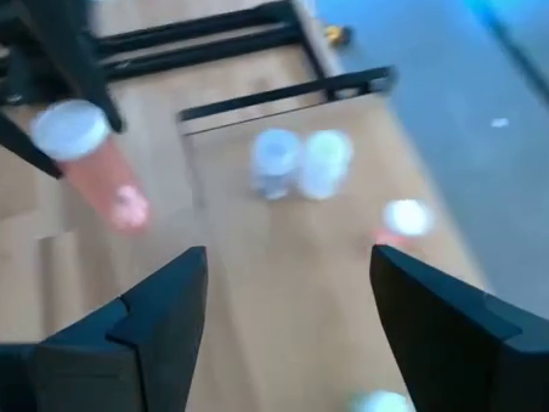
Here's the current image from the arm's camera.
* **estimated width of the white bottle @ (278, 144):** 34 millimetres
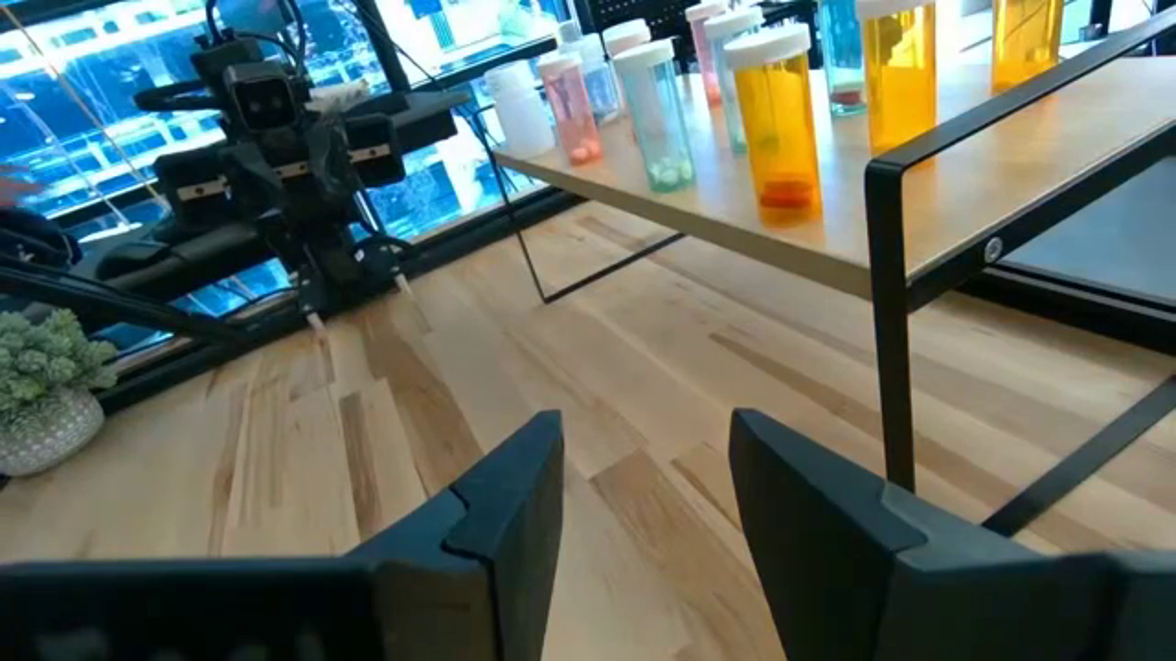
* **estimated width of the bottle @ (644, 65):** 22 millimetres
